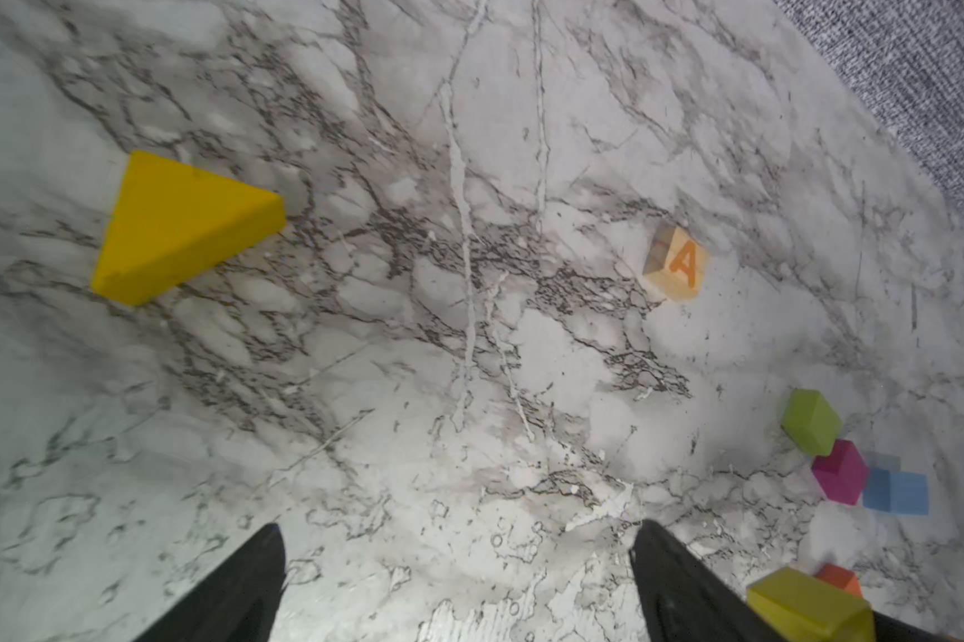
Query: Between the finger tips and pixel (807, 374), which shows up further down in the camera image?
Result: The finger tips
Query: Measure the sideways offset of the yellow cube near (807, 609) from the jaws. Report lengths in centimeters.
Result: Right: 13.9 cm
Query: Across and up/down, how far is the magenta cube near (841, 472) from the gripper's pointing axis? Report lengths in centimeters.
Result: Right: 26.9 cm; down: 11.0 cm
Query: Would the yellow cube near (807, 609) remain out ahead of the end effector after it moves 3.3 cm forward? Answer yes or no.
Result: No
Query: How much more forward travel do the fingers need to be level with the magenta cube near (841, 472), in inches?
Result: 5.0 in
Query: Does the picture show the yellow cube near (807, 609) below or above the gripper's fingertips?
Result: Below
